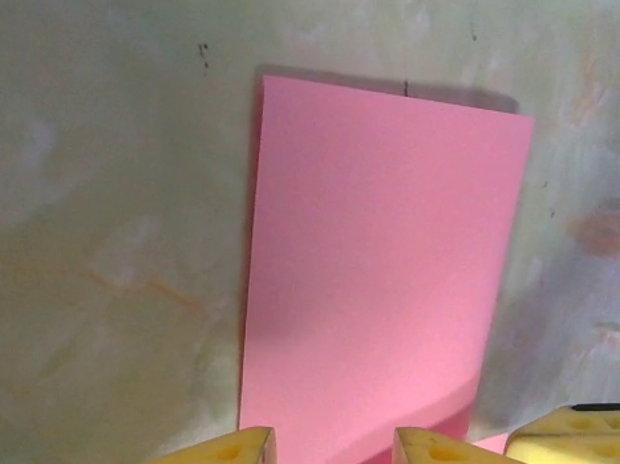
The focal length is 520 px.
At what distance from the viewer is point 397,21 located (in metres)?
0.112

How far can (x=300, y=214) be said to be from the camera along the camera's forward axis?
0.105 m

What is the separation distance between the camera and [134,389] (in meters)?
0.088

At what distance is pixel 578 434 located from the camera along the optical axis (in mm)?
166

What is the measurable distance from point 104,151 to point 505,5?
0.378 feet

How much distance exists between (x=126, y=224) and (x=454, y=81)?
0.296 feet

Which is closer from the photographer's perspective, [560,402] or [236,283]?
[236,283]

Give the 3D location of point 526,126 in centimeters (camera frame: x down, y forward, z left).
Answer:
(-3.4, 16.5, -6.9)

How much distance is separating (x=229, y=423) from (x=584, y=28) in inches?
6.82

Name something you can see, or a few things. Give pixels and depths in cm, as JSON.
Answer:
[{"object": "sheet", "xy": [375, 272], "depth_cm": 12.7}]

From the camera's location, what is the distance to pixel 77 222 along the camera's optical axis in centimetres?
7.5

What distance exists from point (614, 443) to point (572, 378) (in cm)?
12.0

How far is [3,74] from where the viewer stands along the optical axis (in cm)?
6.6

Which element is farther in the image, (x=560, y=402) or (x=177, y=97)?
(x=560, y=402)

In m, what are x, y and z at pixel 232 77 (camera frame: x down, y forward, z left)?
(-0.025, 0.088, 0.013)

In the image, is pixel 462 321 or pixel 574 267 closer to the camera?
pixel 462 321

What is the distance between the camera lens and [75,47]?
7.0 centimetres

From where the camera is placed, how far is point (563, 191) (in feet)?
0.654
